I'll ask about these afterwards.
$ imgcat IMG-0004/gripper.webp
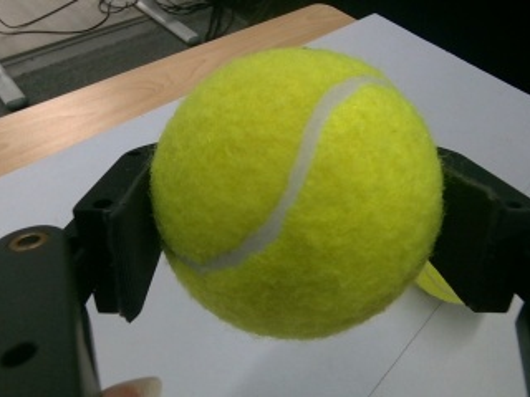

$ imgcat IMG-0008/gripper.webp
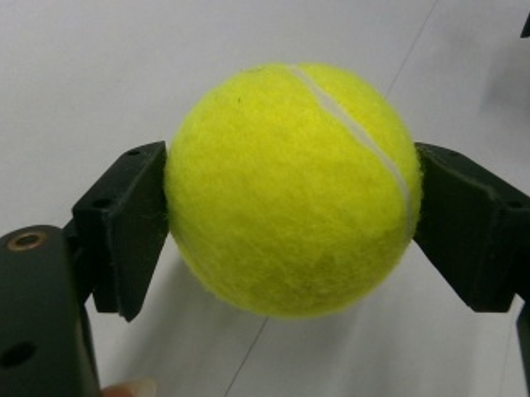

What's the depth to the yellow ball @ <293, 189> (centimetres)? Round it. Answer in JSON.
{"estimate_cm": 6}
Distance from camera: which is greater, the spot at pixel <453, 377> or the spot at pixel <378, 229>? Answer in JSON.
{"estimate": "spot at pixel <453, 377>"}
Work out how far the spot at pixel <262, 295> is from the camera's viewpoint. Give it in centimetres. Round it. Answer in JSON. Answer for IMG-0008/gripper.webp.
{"estimate_cm": 7}
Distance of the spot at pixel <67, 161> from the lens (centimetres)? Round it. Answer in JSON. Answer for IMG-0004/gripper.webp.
{"estimate_cm": 30}
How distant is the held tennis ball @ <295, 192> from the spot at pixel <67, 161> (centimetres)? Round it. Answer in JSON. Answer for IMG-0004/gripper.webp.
{"estimate_cm": 31}
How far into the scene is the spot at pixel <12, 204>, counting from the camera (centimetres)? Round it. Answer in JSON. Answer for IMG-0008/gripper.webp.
{"estimate_cm": 13}
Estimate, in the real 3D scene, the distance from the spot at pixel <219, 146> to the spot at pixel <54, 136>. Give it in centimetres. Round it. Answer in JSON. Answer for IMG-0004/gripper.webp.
{"estimate_cm": 36}
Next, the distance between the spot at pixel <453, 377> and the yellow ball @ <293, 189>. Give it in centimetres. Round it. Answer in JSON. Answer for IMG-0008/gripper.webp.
{"estimate_cm": 12}
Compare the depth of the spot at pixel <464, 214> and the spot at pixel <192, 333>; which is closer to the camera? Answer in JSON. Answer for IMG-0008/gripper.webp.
{"estimate": "spot at pixel <464, 214>"}
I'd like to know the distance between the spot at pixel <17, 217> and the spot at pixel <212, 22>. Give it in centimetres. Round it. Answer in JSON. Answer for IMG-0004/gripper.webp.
{"estimate_cm": 183}
